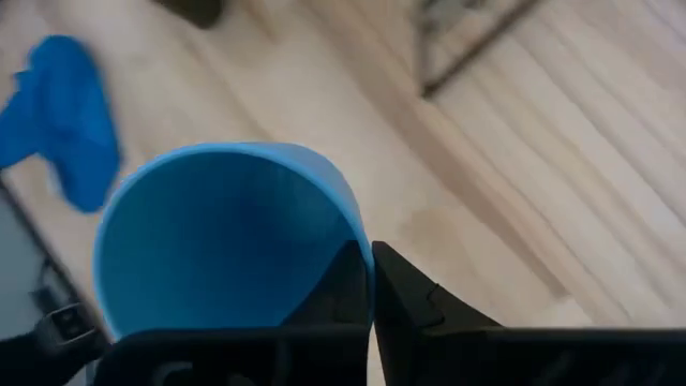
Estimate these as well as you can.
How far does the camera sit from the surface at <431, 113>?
35.9 centimetres
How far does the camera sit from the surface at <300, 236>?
17.8 centimetres
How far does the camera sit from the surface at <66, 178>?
45.3 centimetres
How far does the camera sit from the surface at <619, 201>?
32.4 centimetres
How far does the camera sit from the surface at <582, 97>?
32.9 centimetres
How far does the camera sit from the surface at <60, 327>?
41.3 centimetres
